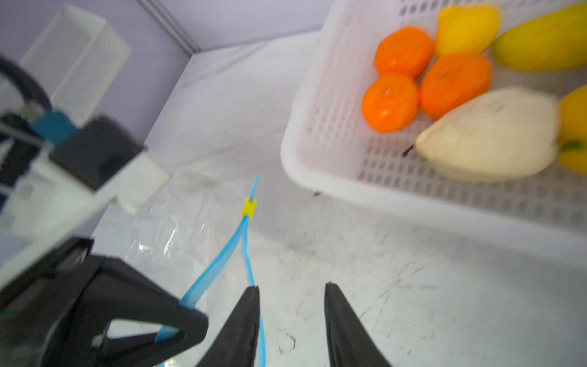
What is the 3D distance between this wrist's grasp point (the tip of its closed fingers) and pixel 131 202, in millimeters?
94

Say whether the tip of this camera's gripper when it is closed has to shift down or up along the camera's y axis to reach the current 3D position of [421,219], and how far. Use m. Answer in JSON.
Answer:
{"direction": "up", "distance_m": 0.028}

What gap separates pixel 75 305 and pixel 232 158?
28.0 centimetres

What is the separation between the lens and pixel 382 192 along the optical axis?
13.1cm

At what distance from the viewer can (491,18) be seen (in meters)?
0.195

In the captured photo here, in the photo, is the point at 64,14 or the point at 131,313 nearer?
the point at 131,313

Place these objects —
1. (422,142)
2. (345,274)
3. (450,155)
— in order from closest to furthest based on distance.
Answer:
(450,155) < (422,142) < (345,274)

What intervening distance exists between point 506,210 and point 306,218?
18.7 centimetres

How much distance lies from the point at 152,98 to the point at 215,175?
0.380 metres

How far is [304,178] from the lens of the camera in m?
0.161

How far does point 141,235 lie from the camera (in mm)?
405

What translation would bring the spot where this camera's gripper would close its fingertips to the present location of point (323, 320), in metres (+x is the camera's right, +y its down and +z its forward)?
(0.035, 0.088, 0.118)

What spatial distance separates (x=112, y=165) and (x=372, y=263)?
0.223 metres

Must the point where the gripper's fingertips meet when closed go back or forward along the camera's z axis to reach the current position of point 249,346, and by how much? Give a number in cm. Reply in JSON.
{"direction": "back", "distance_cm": 1.8}

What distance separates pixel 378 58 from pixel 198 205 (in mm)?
340

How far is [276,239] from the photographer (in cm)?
26.9

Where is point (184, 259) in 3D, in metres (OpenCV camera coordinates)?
(-0.169, 0.123, 0.329)

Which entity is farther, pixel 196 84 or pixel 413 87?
pixel 196 84

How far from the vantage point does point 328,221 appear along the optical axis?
0.247 metres

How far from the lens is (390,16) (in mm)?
255

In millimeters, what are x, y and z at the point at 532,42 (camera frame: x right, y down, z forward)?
(210, -110, 178)

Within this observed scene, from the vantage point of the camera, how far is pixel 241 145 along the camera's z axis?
36.8 cm

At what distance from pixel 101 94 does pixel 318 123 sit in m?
0.459

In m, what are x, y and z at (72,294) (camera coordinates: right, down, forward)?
(-0.108, 0.055, 0.102)

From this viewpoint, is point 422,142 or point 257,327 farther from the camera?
point 422,142

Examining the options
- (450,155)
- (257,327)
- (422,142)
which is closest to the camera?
(257,327)

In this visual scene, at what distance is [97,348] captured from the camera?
0.112m
